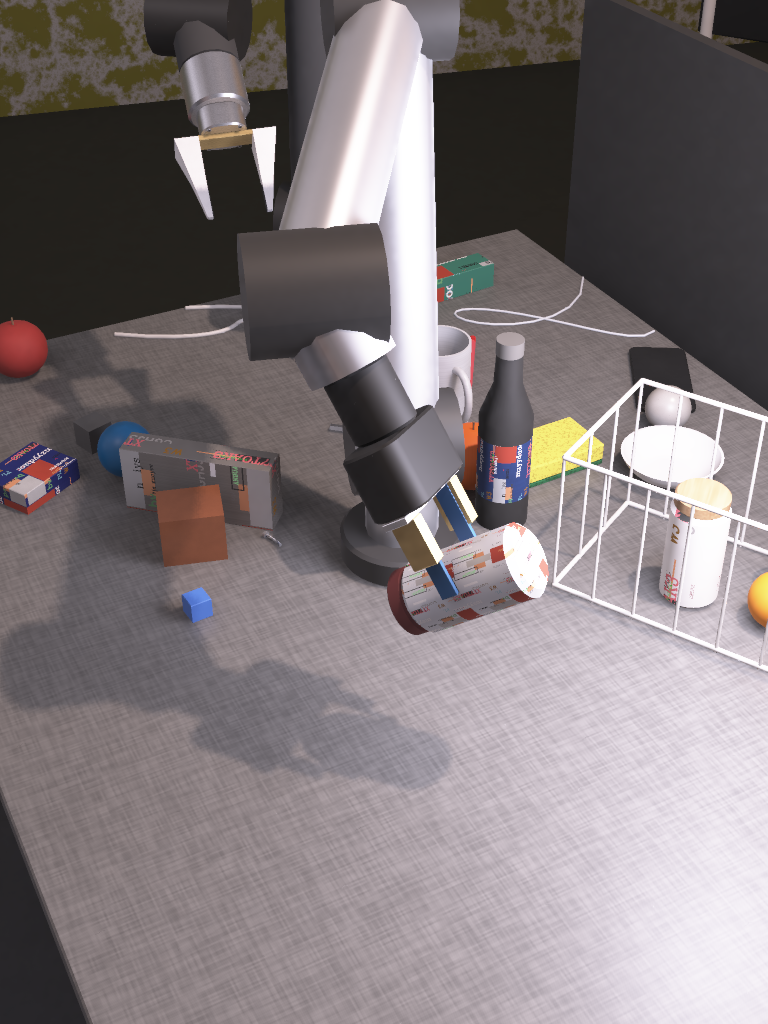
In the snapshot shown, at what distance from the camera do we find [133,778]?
1.27 meters

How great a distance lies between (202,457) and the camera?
5.081 ft

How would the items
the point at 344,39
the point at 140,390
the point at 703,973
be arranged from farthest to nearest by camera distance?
the point at 140,390 > the point at 344,39 > the point at 703,973

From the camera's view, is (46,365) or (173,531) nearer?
(173,531)

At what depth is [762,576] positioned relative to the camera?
4.674 ft

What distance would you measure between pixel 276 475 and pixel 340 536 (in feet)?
0.35

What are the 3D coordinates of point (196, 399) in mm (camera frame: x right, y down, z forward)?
(-243, -146, 1803)

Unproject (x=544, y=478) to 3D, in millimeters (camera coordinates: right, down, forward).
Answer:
(190, -40, 1645)

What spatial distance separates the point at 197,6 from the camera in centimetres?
152.6

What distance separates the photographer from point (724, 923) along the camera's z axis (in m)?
1.14

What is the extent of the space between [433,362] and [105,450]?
444mm

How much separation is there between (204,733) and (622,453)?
0.62m

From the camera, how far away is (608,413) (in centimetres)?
145.5

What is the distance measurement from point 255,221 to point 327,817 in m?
2.90

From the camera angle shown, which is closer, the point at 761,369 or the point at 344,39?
the point at 344,39

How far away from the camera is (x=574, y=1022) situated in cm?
107.1

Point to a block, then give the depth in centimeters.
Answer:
[197, 605], 143.9 centimeters

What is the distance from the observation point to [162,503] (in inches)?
59.72
